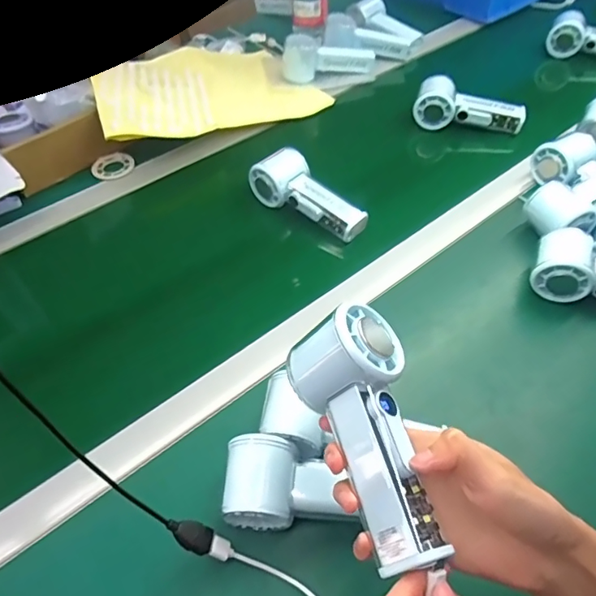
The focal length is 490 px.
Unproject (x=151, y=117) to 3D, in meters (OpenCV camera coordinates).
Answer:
(-0.195, -0.240, 0.655)

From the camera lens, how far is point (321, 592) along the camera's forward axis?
0.357m

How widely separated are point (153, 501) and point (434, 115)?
0.642 meters

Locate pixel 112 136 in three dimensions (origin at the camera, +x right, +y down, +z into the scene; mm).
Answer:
(-235, -204, 624)

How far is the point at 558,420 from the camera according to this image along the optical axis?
46.4cm

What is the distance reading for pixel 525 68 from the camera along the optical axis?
1163 mm

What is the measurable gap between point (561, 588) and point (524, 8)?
1.158 m

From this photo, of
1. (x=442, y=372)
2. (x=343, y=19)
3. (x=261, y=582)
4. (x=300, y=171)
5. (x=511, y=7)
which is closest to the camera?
(x=261, y=582)

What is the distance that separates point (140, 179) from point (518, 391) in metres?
0.558

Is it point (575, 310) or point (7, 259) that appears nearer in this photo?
point (575, 310)

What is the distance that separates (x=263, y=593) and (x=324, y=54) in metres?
0.769

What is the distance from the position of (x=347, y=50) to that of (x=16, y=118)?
525 mm

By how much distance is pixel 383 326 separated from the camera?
1.070ft

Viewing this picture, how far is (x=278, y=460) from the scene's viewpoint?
37.5cm

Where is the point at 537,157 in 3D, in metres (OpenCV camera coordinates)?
(0.308, -0.181, 0.634)

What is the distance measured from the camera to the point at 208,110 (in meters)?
0.707

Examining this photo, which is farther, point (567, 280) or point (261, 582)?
point (567, 280)

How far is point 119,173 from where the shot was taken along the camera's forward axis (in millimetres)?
693

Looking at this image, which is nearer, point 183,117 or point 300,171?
point 300,171

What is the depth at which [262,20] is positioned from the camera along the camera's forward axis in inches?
39.10

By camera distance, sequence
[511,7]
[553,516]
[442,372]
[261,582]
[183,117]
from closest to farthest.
[553,516], [261,582], [442,372], [183,117], [511,7]

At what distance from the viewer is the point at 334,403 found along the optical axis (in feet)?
1.007

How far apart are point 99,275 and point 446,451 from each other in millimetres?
694
